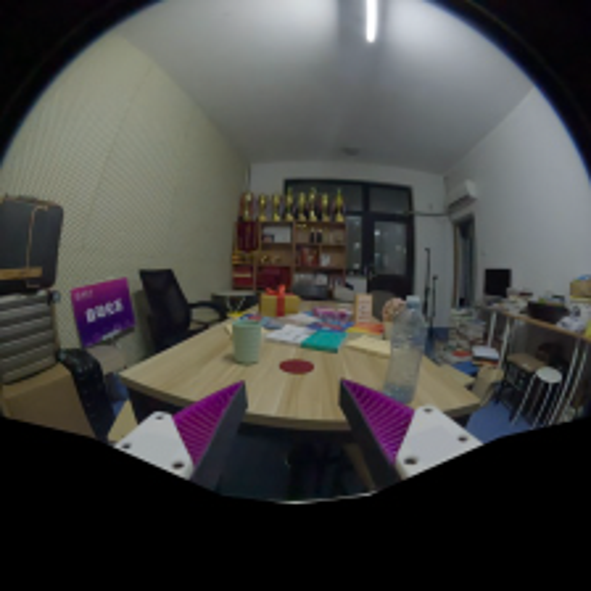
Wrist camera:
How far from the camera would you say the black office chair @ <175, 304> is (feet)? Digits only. 5.8
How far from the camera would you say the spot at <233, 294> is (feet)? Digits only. 10.5
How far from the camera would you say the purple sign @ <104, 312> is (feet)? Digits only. 4.0
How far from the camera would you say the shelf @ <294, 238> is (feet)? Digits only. 11.9
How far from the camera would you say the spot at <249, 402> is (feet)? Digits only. 1.3
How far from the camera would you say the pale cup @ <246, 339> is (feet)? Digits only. 1.9
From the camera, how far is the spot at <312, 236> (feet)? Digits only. 11.8
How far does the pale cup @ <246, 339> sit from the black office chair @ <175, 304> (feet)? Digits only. 4.9
